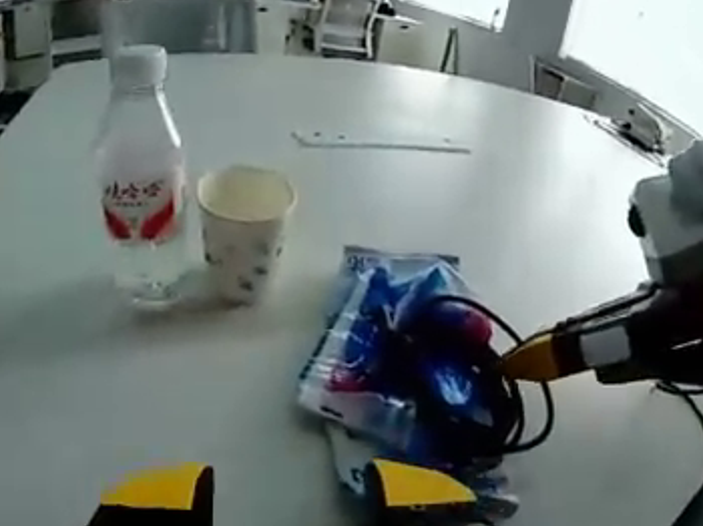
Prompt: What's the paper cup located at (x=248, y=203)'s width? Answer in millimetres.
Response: 51 mm

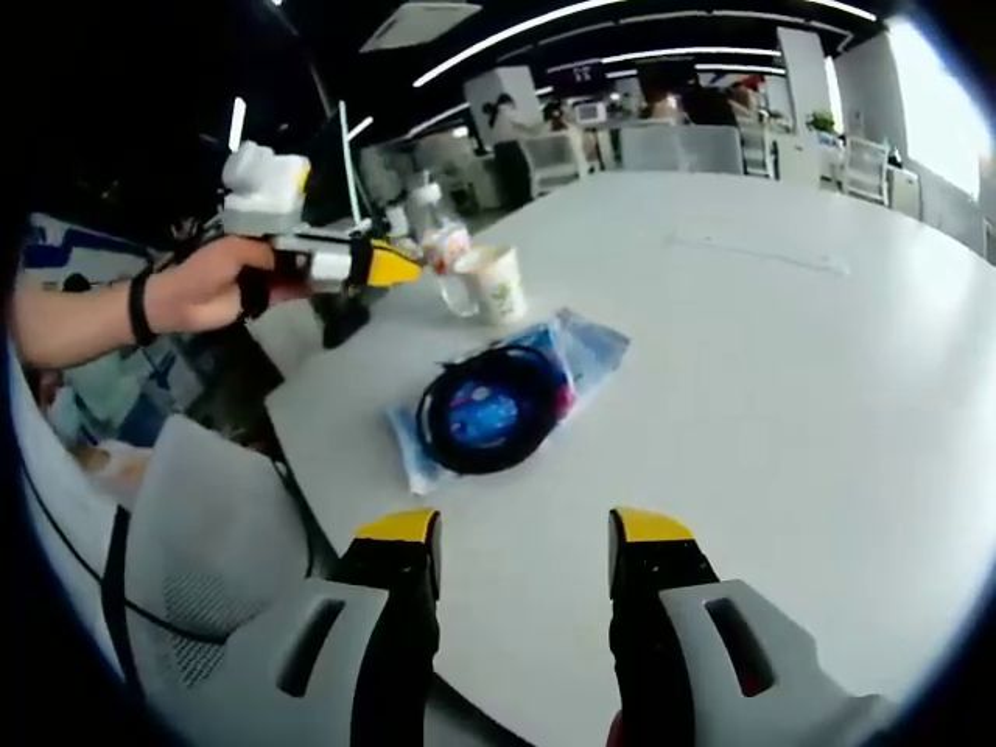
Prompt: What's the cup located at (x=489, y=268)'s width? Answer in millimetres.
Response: 59 mm

